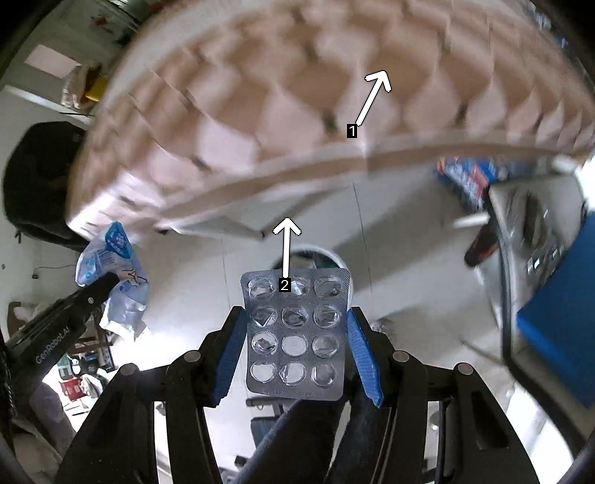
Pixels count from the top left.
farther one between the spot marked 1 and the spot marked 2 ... the spot marked 2
